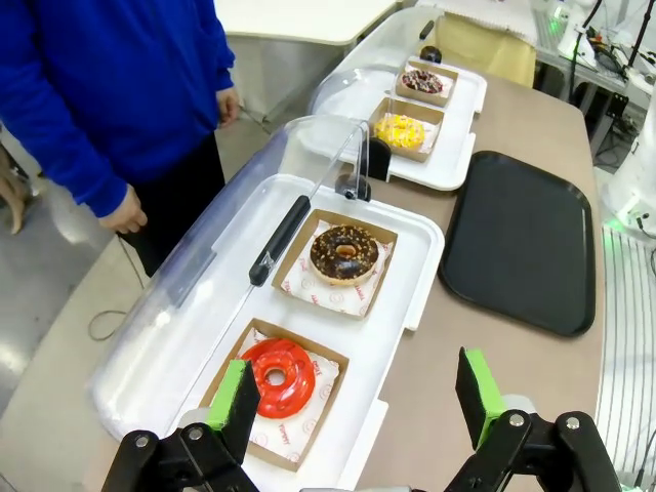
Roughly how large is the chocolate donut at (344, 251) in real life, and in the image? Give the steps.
Real span ≈ 9.0 cm
Edges: (311, 255), (377, 255)
Apparent span = 377 − 311 = 66 px
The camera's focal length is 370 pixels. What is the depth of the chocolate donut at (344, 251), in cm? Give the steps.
Distance = focal length × real span / apparent span = 370 × 9.0 / 66 = 50.5 cm
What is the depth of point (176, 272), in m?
0.472
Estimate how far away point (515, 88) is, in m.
0.836
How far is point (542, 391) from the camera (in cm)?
41.0
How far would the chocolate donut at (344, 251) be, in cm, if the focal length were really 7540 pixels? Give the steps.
Distance = focal length × real span / apparent span = 7540 × 9.0 / 66 = 1028.2 cm
